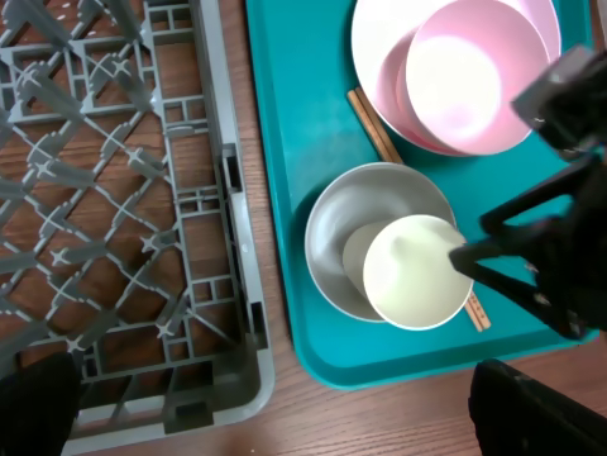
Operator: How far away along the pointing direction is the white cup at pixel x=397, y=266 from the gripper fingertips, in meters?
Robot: Around 0.160 m to go.
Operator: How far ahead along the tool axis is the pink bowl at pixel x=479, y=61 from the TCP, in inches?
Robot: 12.5 in.
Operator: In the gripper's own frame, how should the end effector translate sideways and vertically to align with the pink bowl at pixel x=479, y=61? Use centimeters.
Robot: Shift 17.8 cm to the right and 4.7 cm up.
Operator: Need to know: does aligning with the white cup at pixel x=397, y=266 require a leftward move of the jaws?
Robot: No.
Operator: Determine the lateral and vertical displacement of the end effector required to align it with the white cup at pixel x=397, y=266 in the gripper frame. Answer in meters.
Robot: Aligning the claw with the white cup at pixel x=397, y=266 in gripper coordinates takes 0.079 m to the right and 0.068 m down.
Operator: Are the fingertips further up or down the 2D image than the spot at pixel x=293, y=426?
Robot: In the 2D image, the fingertips appear further up.
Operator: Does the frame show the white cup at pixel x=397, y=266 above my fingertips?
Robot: Yes.
